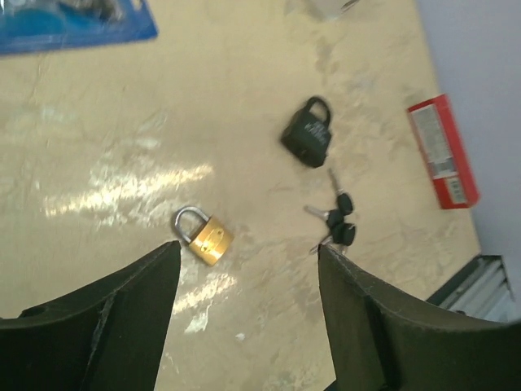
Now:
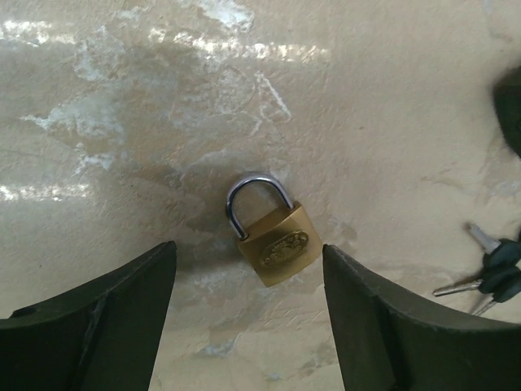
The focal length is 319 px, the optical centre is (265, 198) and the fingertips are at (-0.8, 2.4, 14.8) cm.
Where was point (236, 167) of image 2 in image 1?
[174, 207]
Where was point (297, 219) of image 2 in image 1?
[213, 224]
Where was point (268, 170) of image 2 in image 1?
[190, 205]
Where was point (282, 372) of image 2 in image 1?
[244, 332]
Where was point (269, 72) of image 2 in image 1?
[175, 161]
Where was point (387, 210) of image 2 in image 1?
[259, 211]
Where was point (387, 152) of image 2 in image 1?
[245, 182]
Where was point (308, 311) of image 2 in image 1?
[242, 282]
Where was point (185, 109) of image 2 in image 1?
[142, 187]
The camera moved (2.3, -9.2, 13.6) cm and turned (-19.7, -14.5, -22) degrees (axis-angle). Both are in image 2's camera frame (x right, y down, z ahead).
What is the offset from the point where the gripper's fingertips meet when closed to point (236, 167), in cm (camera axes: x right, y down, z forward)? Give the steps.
Match in image 1: (174, 207)
Lens distortion: small
Without the rotation = (174, 207) rotated by (19.7, 14.5, 22) degrees = (278, 77)
Shift in y = 77 - 167 = -90 px
Pixels from centre = 77 - 198 = -121 px
Depth = (focal length * move down - pixels from centre * move ahead) / shift = (319 * (-9.2) - (-121) * 13.6) / (-90) = (-2934.8 - (-1645.6)) / (-90) = -1289.2 / (-90) = 14.3 cm
Right of the camera = (x - centre x) * depth / focal length = (236 - 265) * 14.3 / 319 = -1.3 cm
Down from the camera = (y - centre y) * depth / focal length = (167 - 198) * 14.3 / 319 = -1.4 cm
Offset = (right, down, depth) - fingertips = (-1.3, -1.4, 14.3) - (-0.8, 2.4, 14.8) = (-0.5, -3.8, -0.5) cm
Between the fingers? no
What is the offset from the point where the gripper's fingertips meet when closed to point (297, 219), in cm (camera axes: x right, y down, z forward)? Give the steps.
Match in image 1: (213, 224)
Lens distortion: small
Without the rotation = (213, 224) rotated by (19.7, 14.5, 22) degrees = (308, 108)
Shift in y = 108 - 219 = -111 px
Pixels from centre = 108 - 198 = -90 px
Depth = (focal length * move down - pixels from centre * move ahead) / shift = (319 * (-9.2) - (-90) * 13.6) / (-111) = (-2934.8 - (-1224)) / (-111) = -1710.8 / (-111) = 15.4 cm
Right of the camera = (x - centre x) * depth / focal length = (297 - 265) * 15.4 / 319 = 1.5 cm
Down from the camera = (y - centre y) * depth / focal length = (219 - 198) * 15.4 / 319 = 1.0 cm
Offset = (right, down, depth) - fingertips = (1.5, 1.0, 15.4) - (-0.8, 2.4, 14.8) = (2.3, -1.4, 0.6) cm
Between the fingers? maybe
